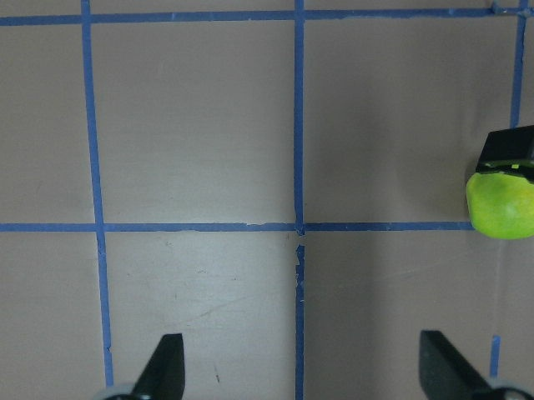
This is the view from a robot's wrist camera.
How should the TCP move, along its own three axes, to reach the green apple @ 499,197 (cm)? It's 21.7 centimeters right, 3.5 centimeters up and 23.6 centimeters forward.
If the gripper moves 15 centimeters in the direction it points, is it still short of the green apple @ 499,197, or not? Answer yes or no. yes
